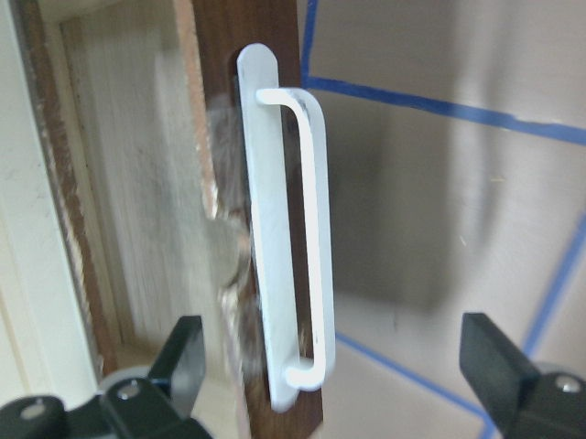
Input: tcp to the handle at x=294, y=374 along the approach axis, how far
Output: 67 millimeters forward.
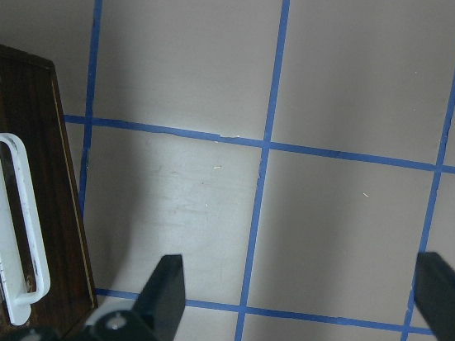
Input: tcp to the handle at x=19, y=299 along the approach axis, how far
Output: 176 millimeters forward.
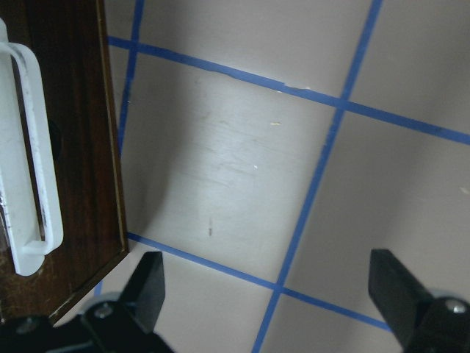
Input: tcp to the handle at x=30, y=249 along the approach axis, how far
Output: 105 millimeters forward.
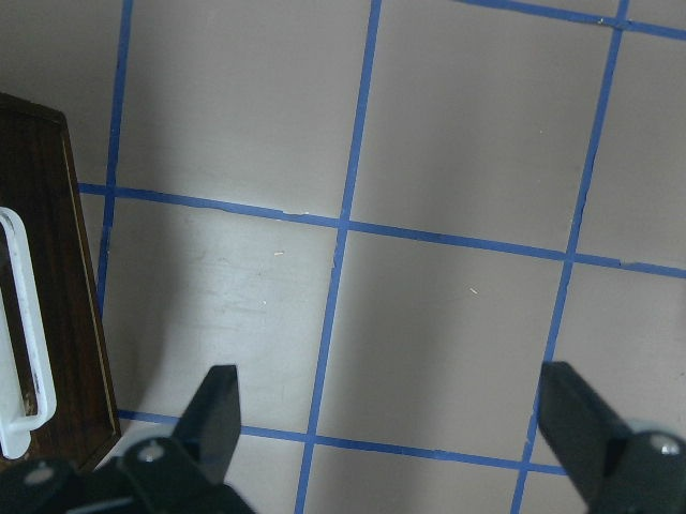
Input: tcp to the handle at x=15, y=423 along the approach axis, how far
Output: 172 millimeters forward.
